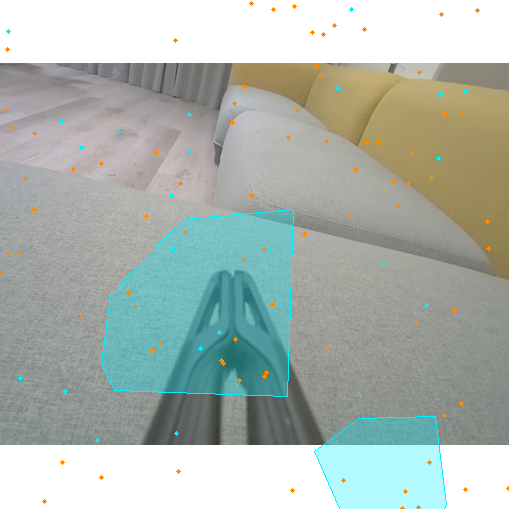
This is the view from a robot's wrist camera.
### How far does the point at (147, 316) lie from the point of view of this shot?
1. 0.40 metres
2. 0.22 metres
2

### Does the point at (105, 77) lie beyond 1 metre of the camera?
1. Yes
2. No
1

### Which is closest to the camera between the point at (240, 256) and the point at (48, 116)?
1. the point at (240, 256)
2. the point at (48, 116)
1

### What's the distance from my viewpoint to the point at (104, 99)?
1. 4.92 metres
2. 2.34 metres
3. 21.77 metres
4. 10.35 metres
2

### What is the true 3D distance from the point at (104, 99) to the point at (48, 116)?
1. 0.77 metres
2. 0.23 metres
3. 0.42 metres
1

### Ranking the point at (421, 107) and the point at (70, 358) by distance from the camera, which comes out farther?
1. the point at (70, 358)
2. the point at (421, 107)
2

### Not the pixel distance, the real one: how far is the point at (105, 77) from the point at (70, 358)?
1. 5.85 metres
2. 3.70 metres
2

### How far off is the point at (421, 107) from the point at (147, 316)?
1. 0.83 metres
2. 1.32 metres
2

